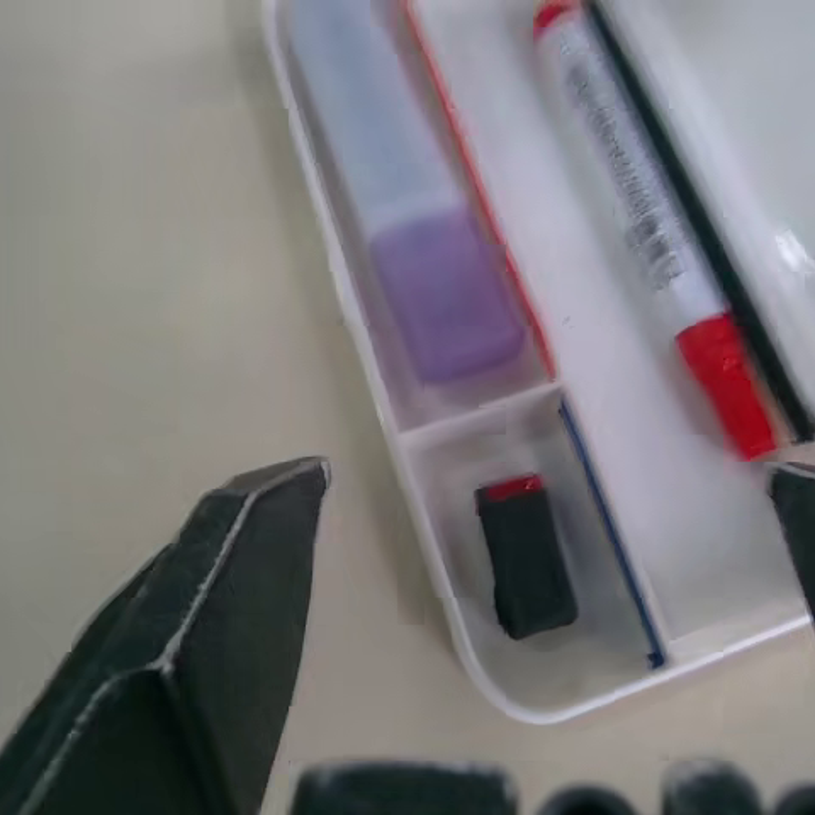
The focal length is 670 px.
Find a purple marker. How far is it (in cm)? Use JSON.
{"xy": [435, 264], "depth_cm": 15.4}
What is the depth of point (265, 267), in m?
0.163
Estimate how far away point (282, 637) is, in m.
0.080
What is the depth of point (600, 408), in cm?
15.3
